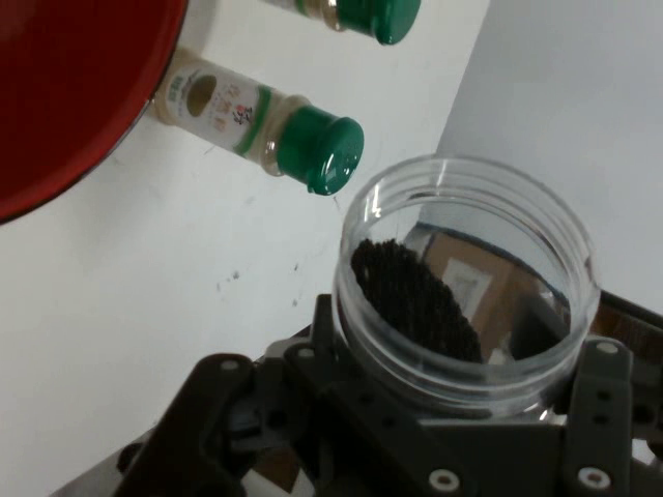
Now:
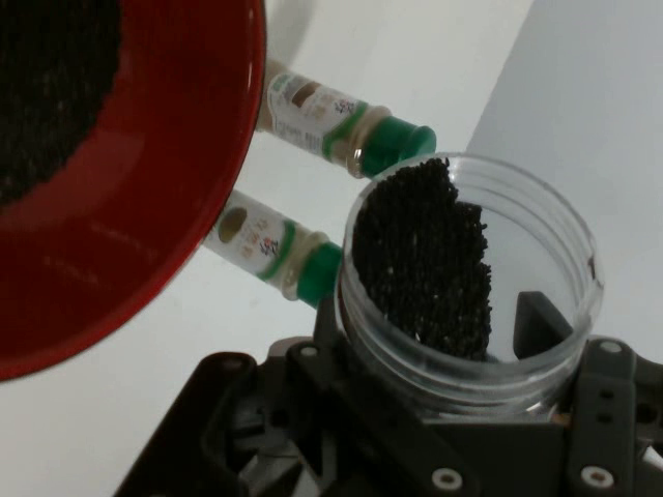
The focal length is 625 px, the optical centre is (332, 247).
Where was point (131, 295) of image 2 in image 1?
[73, 156]
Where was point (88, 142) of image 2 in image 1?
out of view
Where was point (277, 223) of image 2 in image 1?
[250, 89]
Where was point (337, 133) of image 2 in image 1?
out of view
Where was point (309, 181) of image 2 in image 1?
[296, 61]
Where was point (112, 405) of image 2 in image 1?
[101, 305]
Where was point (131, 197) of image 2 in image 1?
[65, 47]
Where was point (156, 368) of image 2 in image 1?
[146, 266]
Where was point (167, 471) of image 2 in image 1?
on the gripper
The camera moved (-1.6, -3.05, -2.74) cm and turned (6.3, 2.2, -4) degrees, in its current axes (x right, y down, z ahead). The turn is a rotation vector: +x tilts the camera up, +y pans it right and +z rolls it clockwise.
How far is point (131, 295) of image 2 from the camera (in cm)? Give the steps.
Same point in image 1: (73, 156)
Lens distortion: small
With the camera's turn undone = (73, 156) rotated by (-6.3, -2.2, 4) degrees = (52, 206)
Shift in y = 206 - 295 = -89 px
Pixels from centre = 206 - 247 = -41 px
Depth = (focal length * move down - pixels from centre * move ahead) / shift = (625 * (-3.05) - (-41) * (-2.74)) / (-89) = (-1906.25 - 112.34) / (-89) = -2018.59 / (-89) = 22.7 cm
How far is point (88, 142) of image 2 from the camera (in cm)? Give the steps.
Same point in image 1: out of view, so can't triangulate
Depth ≈ 23.9 cm
